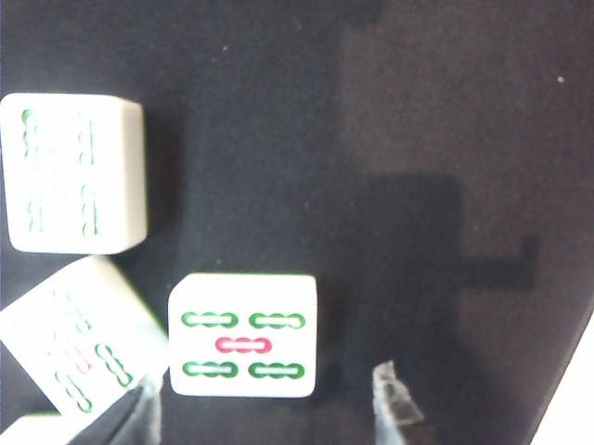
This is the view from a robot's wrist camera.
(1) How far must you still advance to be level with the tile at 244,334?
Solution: 3.5 cm
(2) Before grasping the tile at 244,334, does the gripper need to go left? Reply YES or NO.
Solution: YES
